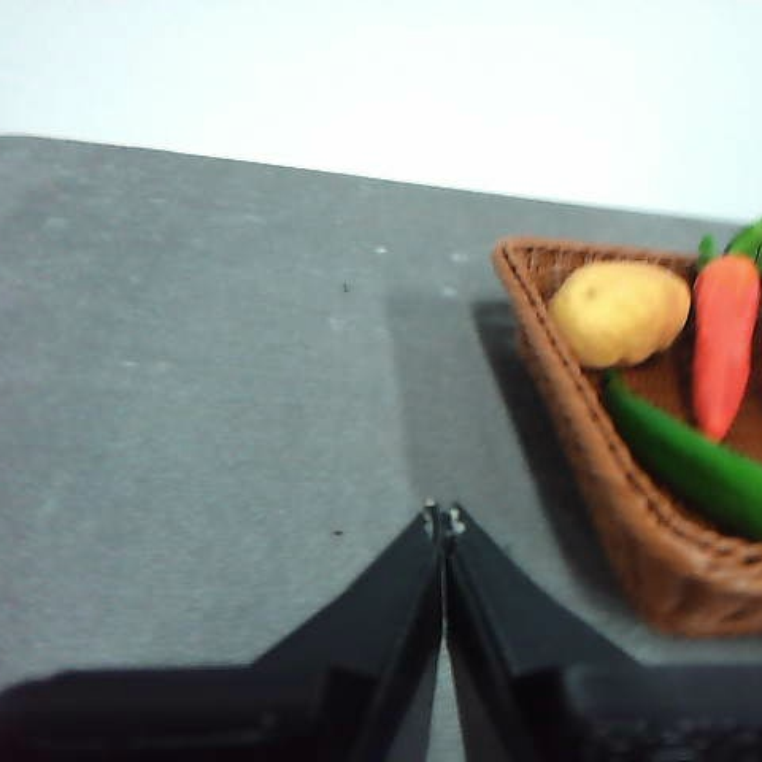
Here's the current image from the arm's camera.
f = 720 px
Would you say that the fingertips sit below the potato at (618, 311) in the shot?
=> yes
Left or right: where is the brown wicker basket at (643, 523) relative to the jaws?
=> right
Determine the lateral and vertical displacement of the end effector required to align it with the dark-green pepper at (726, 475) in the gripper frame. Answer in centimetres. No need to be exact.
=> right 12 centimetres / down 8 centimetres
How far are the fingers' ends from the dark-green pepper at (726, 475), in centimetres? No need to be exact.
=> 22 centimetres
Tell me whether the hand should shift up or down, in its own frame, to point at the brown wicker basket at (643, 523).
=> down
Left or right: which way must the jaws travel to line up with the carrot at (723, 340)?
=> right
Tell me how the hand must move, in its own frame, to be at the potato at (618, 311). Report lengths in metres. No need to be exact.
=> right 0.10 metres / down 0.03 metres / forward 0.28 metres
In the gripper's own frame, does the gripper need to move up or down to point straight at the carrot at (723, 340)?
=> down
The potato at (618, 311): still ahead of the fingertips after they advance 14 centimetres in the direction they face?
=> yes
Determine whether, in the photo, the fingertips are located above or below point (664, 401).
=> below
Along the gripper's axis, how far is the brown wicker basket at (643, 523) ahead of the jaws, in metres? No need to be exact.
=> 0.10 metres
